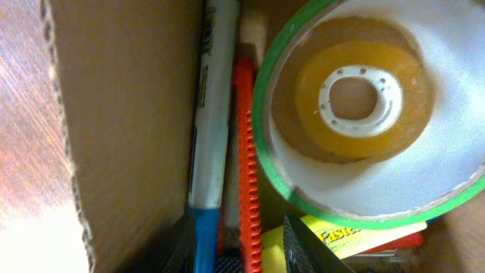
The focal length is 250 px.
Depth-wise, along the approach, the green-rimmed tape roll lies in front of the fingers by 1.8cm.
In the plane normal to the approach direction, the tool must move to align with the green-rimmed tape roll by 10.1cm right and 0.3cm up.
